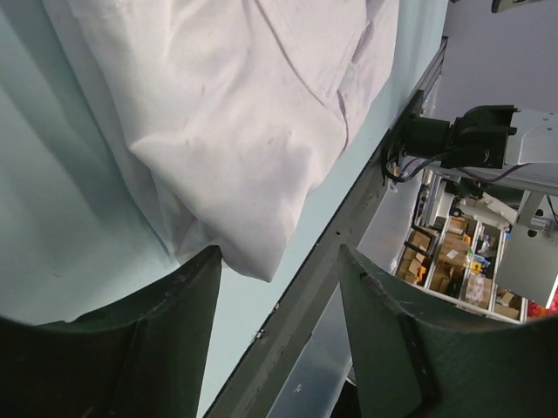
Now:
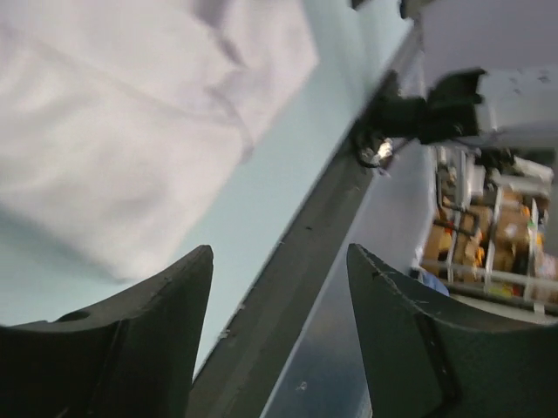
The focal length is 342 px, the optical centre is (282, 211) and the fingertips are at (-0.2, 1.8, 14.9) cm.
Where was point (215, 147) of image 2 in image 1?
[327, 142]
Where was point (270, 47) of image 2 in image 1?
[380, 46]
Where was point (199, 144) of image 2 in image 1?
[317, 136]
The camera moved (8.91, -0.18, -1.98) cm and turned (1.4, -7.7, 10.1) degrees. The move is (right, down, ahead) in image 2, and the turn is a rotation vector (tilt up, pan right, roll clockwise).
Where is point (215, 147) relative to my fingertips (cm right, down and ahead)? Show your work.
In image 1: (327, 142)
Lens distortion: small
With the camera's turn undone = (327, 142) rotated by (-1.4, 7.7, -10.1) degrees = (362, 138)
Parallax in x = 362 − 215 = 147 px
Pixels from centre = 362 − 282 = 80 px
Depth = (focal length × move right − pixels from centre × move ahead) / parallax = (342 × 8.91 − 80 × (-1.98)) / 147 = (3047.22 − (-158.4)) / 147 = 3205.62 / 147 = 21.8 cm
Right of the camera = (x − centre x) × depth / focal length = (215 − 282) × 21.8 / 342 = -4.3 cm
Down from the camera = (y − centre y) × depth / focal length = (147 − 211) × 21.8 / 342 = -4.1 cm
Offset = (right, down, depth) − fingertips = (-4.3, -4.1, 21.8) − (-0.2, 1.8, 14.9) = (-4.1, -5.9, 6.9) cm
Between the fingers? no
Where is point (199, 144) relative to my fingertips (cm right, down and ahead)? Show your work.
In image 1: (317, 136)
Lens distortion: small
With the camera's turn undone = (317, 136) rotated by (-1.4, 7.7, -10.1) degrees = (350, 134)
Parallax in x = 350 − 199 = 151 px
Pixels from centre = 350 − 282 = 68 px
Depth = (focal length × move right − pixels from centre × move ahead) / parallax = (342 × 8.91 − 68 × (-1.98)) / 151 = (3047.22 − (-134.64)) / 151 = 3181.86 / 151 = 21.1 cm
Right of the camera = (x − centre x) × depth / focal length = (199 − 282) × 21.1 / 342 = -5.1 cm
Down from the camera = (y − centre y) × depth / focal length = (144 − 211) × 21.1 / 342 = -4.1 cm
Offset = (right, down, depth) − fingertips = (-5.1, -4.1, 21.1) − (-0.2, 1.8, 14.9) = (-4.9, -5.9, 6.2) cm
Between the fingers? no
